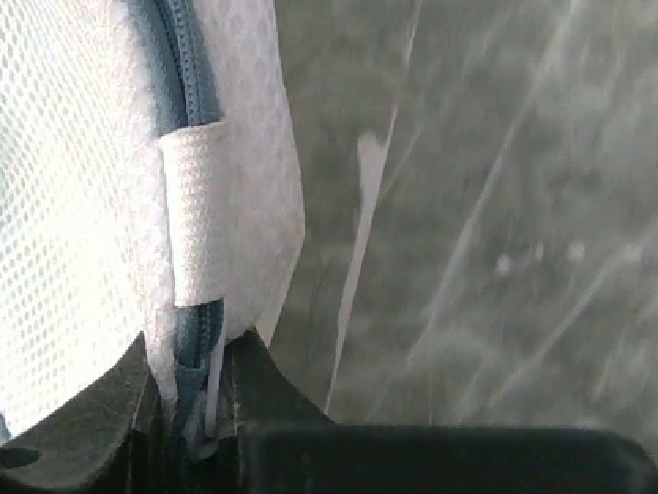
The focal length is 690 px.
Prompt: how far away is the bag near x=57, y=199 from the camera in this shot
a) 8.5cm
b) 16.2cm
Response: b

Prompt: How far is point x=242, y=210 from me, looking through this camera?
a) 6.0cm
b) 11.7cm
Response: b

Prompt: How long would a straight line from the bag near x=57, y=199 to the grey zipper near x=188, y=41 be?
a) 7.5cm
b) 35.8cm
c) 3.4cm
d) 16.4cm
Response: a

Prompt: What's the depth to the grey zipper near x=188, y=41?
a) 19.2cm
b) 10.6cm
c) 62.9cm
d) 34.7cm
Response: b

